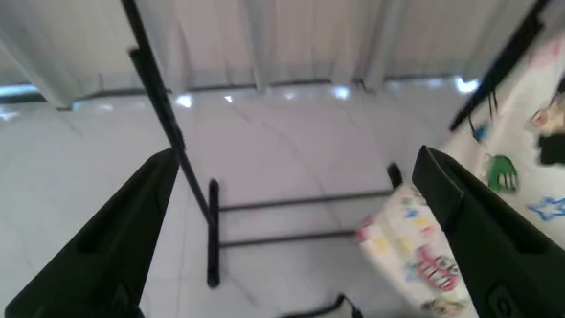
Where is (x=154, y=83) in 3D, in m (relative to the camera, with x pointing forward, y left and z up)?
(0.576, 0.240, 0.141)

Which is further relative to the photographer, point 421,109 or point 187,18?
point 421,109

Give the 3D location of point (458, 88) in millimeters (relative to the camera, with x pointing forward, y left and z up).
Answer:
(1575, -871, 349)

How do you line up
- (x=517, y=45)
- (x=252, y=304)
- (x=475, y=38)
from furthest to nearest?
(x=475, y=38)
(x=252, y=304)
(x=517, y=45)

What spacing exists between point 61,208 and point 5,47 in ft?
2.142

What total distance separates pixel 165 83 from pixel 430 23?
1.217m

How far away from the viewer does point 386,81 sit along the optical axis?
5.201ft

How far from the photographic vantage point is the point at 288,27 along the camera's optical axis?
1.364m

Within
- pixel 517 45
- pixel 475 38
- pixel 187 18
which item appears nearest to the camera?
pixel 517 45

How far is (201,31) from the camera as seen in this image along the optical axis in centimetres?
131.6

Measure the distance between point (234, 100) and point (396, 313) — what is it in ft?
3.622

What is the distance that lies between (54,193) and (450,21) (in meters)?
1.778

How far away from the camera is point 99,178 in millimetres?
1218

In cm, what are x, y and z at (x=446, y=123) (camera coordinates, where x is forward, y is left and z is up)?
(144.4, -74.7, 16.3)

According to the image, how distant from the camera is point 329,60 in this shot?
150.3 cm

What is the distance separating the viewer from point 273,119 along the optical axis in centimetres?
143.6

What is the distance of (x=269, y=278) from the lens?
1.008 meters

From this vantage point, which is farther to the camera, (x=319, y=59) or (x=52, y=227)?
(x=319, y=59)

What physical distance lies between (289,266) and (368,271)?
26.1 cm

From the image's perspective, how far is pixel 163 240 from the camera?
42.21 inches

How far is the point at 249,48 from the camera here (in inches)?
54.31

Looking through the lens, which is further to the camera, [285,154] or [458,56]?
[458,56]

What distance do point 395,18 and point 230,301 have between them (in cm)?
122.3
